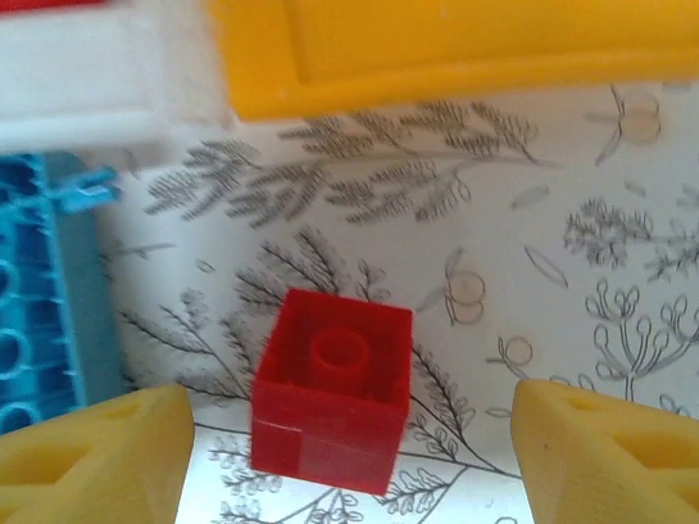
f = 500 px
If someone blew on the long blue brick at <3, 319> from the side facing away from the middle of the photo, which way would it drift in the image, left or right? Right.
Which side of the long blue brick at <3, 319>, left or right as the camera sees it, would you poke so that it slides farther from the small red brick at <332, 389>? Right.
